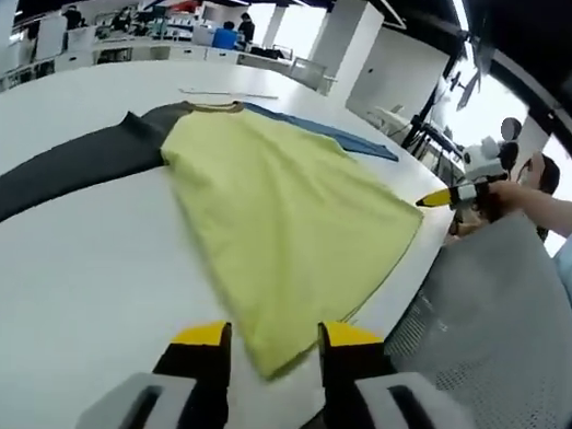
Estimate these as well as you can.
Between point (335, 66) and point (452, 251), the one closer to the camera is point (452, 251).
Looking at point (331, 343) and point (139, 130), what sits nearer the lens is point (331, 343).
Depth-wise, of point (416, 101) and point (257, 161), the nearer is point (257, 161).
The direct distance between point (257, 161) and point (155, 109) works out to 23 centimetres.
